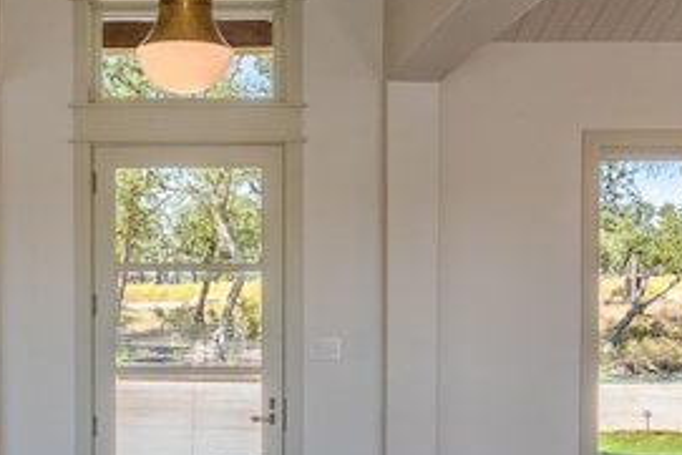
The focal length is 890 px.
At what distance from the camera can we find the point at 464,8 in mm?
3593

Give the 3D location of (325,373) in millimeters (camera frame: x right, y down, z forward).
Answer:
(-85, 776, 4715)

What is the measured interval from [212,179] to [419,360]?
1443 mm

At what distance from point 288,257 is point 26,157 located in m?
1.48

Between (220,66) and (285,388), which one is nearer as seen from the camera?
(220,66)

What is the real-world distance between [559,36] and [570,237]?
1.06 m

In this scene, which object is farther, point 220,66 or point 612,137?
point 612,137

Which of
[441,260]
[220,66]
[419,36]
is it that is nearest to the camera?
[220,66]

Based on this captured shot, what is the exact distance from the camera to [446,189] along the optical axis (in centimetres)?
494

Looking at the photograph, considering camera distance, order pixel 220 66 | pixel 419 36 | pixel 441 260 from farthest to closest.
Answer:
pixel 441 260
pixel 419 36
pixel 220 66

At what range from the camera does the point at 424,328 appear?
4708 mm

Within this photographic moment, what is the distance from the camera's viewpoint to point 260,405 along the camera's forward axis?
15.4 ft

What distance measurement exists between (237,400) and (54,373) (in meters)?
0.99

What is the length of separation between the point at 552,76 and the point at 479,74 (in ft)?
1.29

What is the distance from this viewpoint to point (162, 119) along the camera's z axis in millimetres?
4677

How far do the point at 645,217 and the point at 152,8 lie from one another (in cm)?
295

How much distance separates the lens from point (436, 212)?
188 inches

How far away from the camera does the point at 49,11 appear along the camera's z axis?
4606 mm

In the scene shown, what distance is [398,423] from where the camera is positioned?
15.3 feet

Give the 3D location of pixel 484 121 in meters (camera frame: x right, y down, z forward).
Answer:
(0.73, -0.54, 5.01)

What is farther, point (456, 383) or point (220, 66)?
point (456, 383)

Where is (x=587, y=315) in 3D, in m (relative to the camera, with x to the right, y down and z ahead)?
(1.30, 0.49, 5.08)

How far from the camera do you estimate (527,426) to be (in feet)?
16.1
